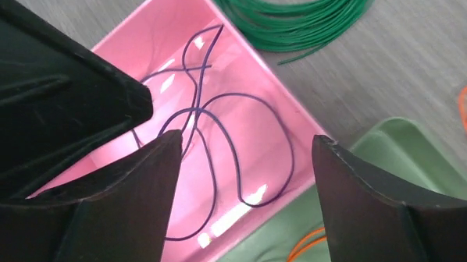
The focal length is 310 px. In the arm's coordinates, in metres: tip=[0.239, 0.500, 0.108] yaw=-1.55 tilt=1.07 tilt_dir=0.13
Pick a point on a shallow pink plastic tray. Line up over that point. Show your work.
Shallow pink plastic tray: pixel (146, 43)
Where the gripper would land: (269, 148)
Gap right in the picture ≈ -0.083 m
Gap up in the picture ≈ 0.074 m
Picture right, in the arm's axes = (cos(yaw), sin(yaw)) = (cos(-1.55), sin(-1.55)) = (0.021, -1.000)
Picture up, in the arm's axes = (-sin(yaw), cos(yaw)) = (1.000, 0.021)
Move = gap right · picture right + gap up · picture up = -0.083 · (0.021, -1.000) + 0.074 · (1.000, 0.021) = (0.072, 0.085) m
Goal = tip + move = (0.239, 0.500) + (0.072, 0.085) = (0.311, 0.585) m
Length of the move = √(0.072² + 0.085²) = 0.111 m
Lined up before the move (within 0.02 m)? 0.111 ≥ 0.02, so no
